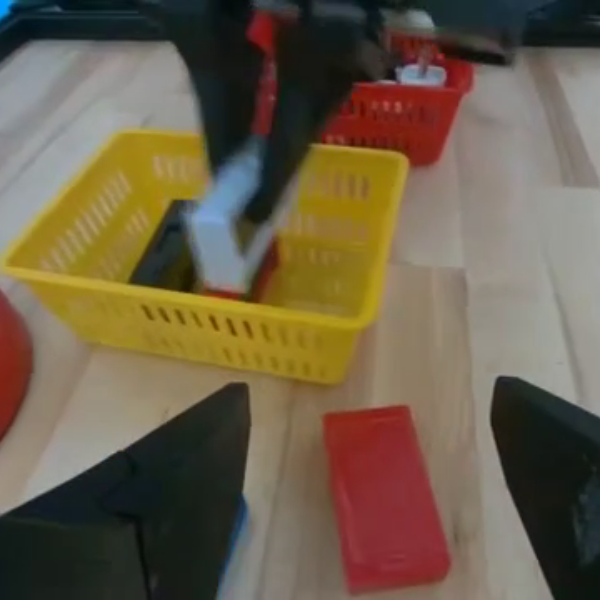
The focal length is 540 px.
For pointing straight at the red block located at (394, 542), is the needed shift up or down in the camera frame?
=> down
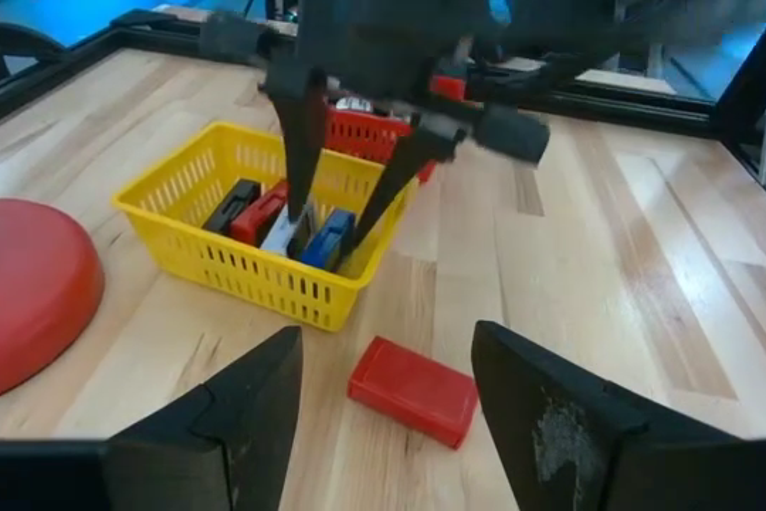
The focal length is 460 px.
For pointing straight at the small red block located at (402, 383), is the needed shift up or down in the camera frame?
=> down
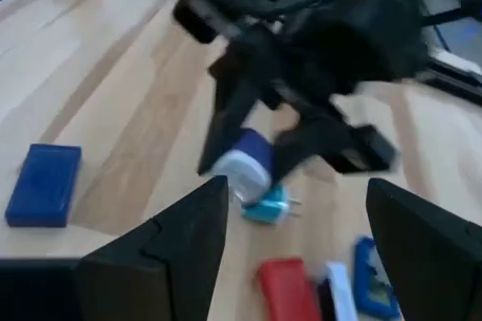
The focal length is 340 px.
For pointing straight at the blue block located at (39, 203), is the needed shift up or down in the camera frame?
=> down
